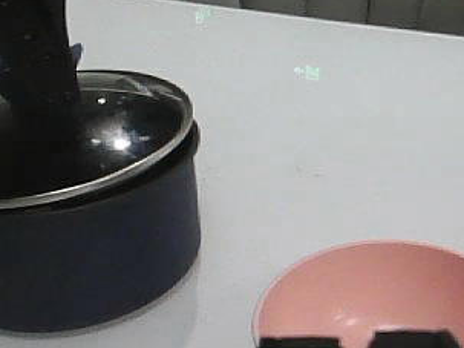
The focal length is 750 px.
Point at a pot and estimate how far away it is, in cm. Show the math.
Pixel: (52, 226)
Opposite edges: (24, 118), (28, 331)
Span in pixels = sqrt((28 - 24)**2 + (331 - 118)**2) = 213 px
Real span ~ 12.1 cm
Distance = focal length * real span / span in pixels = 750 * 12.1 / 213 = 42.6 cm
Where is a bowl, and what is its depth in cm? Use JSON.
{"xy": [348, 293], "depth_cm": 41.2}
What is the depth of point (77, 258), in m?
0.411
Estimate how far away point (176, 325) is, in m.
0.443
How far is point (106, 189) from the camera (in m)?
0.408
